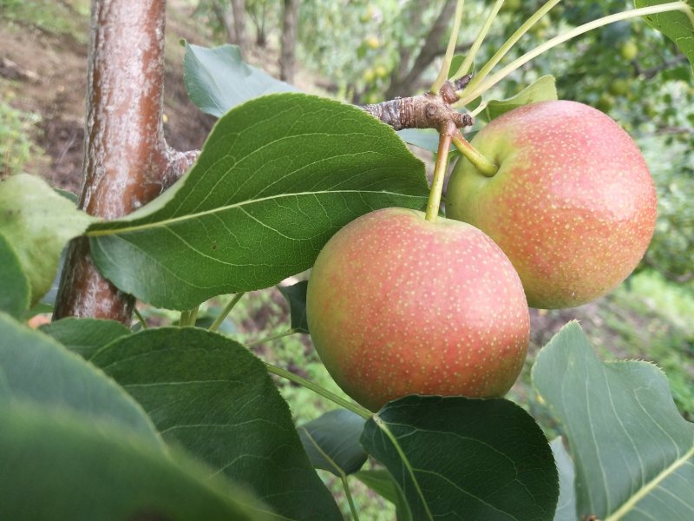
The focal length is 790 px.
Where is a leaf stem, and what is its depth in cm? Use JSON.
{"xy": [319, 391], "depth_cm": 25.8}
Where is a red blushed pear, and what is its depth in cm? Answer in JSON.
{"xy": [417, 309], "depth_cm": 21.9}
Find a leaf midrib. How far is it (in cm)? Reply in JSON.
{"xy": [241, 206], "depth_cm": 23.1}
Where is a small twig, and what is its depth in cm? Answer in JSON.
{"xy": [423, 109], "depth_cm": 26.4}
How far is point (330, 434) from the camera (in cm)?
34.7
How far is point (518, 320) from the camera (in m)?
0.23
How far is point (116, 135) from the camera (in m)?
0.23
